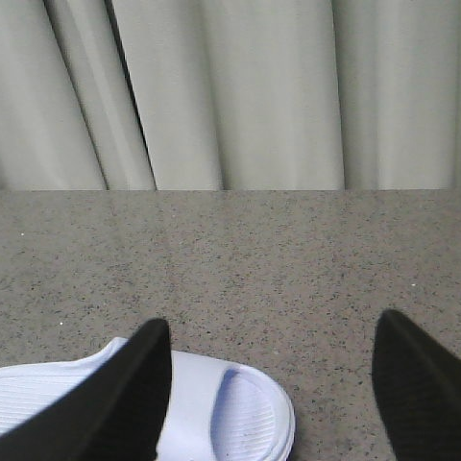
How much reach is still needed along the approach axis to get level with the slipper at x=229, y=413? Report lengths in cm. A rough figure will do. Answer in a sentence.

Along where the gripper points, the separation between its tips and the slipper at x=229, y=413 is 15 cm.

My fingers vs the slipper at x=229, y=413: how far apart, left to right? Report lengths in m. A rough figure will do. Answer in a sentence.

The arm's lateral step to align the jaws with the slipper at x=229, y=413 is 0.03 m left.

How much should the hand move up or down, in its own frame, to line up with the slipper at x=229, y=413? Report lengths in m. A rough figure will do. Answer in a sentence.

For the arm to point straight at the slipper at x=229, y=413, its up/down shift in the end effector's frame is 0.16 m down.

